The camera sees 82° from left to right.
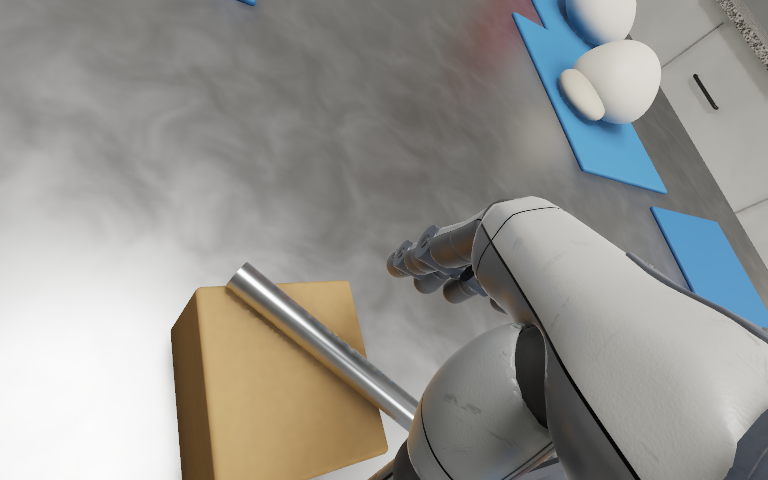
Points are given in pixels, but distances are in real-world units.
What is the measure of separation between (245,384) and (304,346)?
0.033 metres

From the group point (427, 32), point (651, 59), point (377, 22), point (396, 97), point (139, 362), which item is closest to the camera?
point (139, 362)

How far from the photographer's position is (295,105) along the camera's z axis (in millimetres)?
420

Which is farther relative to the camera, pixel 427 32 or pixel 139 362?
pixel 427 32

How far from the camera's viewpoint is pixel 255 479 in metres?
0.197

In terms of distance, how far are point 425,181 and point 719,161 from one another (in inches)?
118.70

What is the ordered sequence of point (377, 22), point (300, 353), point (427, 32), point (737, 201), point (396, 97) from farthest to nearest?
point (737, 201)
point (427, 32)
point (377, 22)
point (396, 97)
point (300, 353)

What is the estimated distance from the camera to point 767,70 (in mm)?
2446

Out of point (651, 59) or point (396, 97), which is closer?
point (396, 97)

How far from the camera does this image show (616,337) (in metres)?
0.077

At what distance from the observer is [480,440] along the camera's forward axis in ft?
0.312

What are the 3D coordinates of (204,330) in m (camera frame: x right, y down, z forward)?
(-0.086, 0.044, 0.214)

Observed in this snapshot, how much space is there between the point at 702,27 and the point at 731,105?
1.874 ft

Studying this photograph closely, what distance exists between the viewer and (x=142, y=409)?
0.247 m

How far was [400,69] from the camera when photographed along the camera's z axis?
0.547 m

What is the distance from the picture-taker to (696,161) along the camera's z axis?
1081mm

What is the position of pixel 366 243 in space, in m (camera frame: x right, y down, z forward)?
(-0.015, 0.003, 0.391)

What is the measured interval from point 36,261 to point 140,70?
17.1 centimetres

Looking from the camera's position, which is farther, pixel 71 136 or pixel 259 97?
pixel 259 97

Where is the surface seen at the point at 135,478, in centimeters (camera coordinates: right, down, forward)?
(-13.0, 12.4, 23.2)

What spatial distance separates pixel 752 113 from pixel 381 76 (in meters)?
3.025

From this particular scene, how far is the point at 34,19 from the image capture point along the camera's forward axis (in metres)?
0.316

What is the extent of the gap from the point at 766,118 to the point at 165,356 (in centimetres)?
331.7
